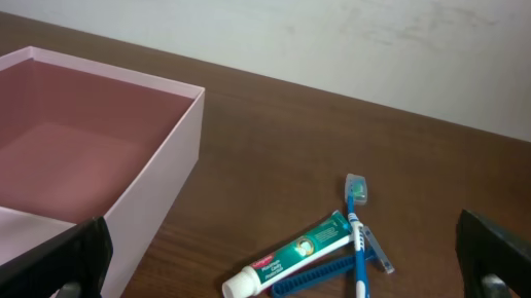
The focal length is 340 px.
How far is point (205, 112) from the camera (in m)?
0.485
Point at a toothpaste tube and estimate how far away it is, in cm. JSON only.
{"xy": [329, 235], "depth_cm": 30.9}
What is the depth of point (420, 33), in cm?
56.1
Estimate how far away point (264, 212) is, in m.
0.338
